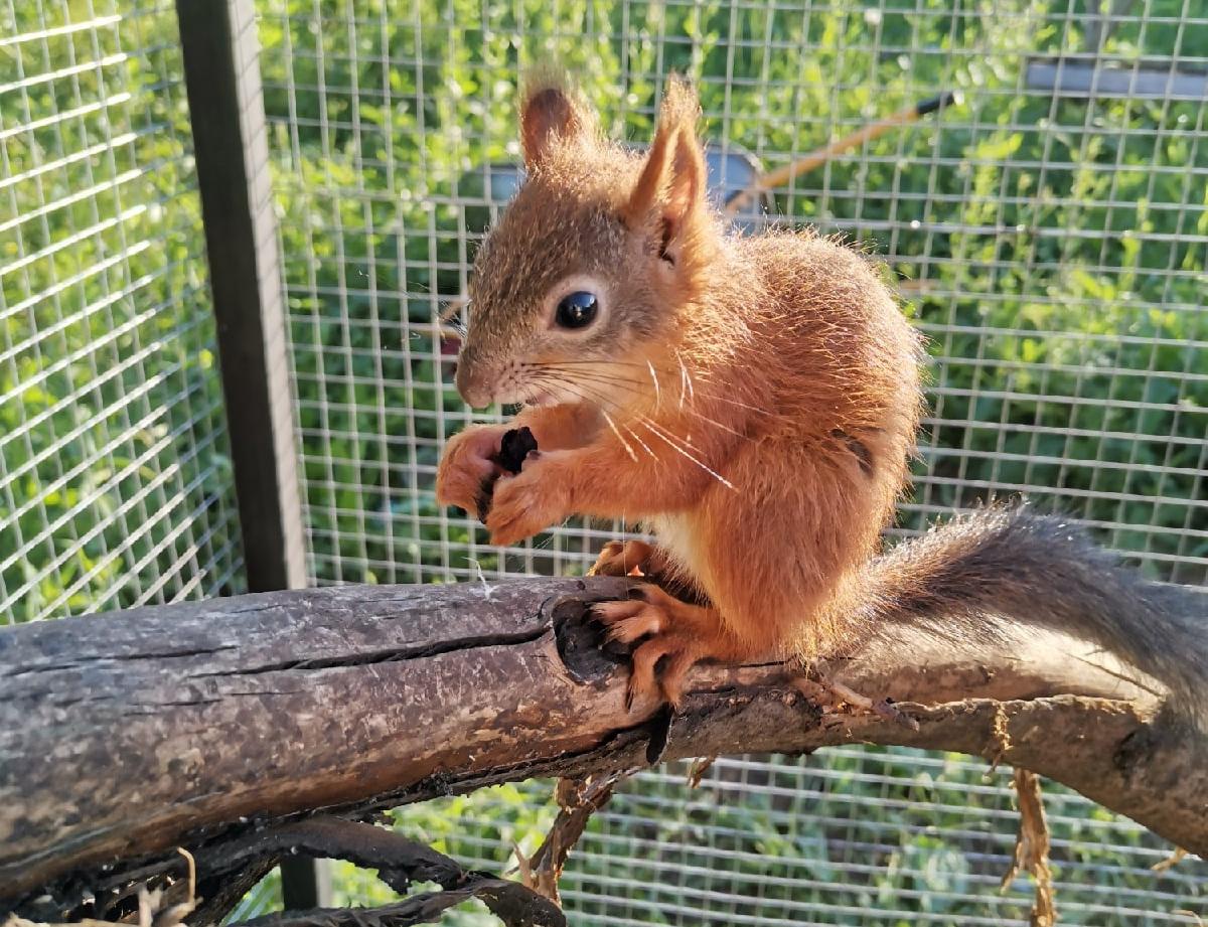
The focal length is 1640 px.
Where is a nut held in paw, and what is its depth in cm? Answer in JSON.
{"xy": [506, 464], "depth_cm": 29.2}
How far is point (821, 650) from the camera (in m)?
0.276
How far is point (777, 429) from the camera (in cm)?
28.3
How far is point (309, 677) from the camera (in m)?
0.228
